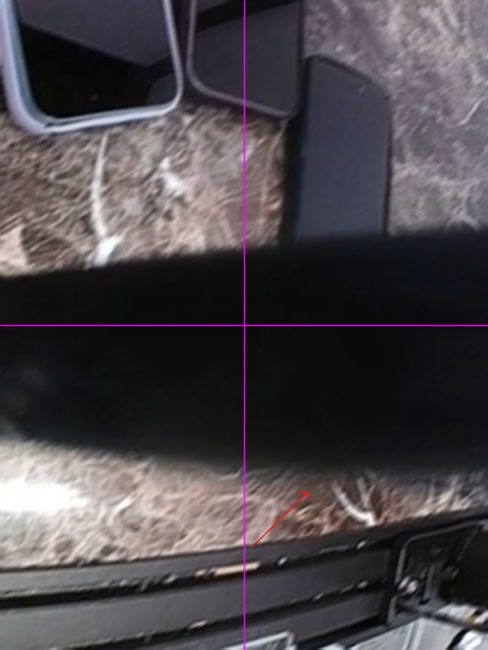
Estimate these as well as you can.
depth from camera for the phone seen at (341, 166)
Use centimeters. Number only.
31.8
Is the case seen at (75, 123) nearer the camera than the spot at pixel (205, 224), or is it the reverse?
case seen at (75, 123)
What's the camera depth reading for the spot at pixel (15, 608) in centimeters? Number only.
22.0
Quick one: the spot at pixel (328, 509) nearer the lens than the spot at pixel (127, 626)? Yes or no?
no
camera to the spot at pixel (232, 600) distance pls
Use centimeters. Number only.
29.7
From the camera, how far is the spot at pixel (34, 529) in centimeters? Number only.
22.7
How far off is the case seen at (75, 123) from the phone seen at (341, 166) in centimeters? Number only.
15.2
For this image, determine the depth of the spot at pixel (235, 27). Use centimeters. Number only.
26.5
